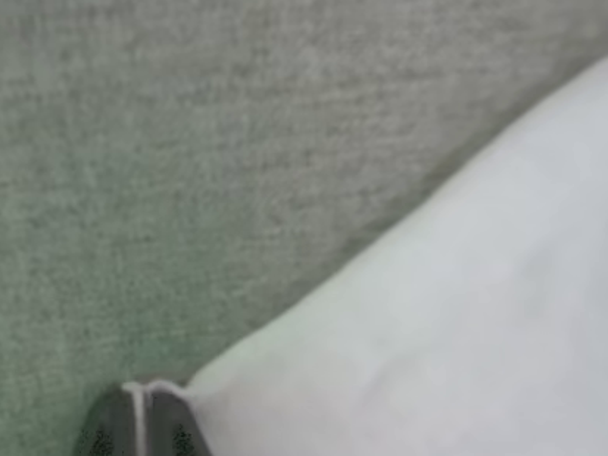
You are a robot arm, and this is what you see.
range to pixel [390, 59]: 0.115m
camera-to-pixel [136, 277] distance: 0.103m
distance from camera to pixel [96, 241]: 0.101m
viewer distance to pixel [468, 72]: 0.118m
